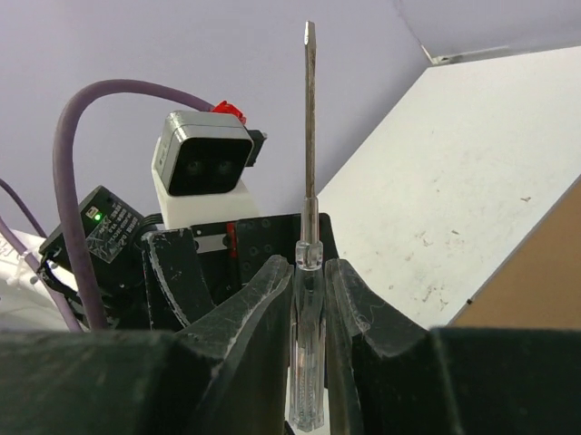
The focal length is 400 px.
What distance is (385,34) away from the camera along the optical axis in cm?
86.2

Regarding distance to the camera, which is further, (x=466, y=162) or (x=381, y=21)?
(x=381, y=21)

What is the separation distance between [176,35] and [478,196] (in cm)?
59.2

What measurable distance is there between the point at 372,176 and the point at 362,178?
25 millimetres

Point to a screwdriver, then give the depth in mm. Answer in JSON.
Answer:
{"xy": [309, 362], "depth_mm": 131}

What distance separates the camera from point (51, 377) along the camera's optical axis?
3.2 centimetres

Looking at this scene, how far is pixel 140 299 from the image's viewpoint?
29.7 centimetres

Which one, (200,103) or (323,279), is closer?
(323,279)

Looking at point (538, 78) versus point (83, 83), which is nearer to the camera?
point (538, 78)

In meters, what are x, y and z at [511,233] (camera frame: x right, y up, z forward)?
(0.253, -0.018, 0.432)

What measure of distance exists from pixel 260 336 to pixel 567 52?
0.705 metres

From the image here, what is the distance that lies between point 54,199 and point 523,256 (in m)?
0.745

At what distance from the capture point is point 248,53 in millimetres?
778

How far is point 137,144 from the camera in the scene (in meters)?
0.751

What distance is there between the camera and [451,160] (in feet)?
1.964

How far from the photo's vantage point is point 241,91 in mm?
789

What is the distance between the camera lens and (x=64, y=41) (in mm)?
675

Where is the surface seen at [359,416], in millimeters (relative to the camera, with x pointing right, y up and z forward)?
(11, -30, 59)
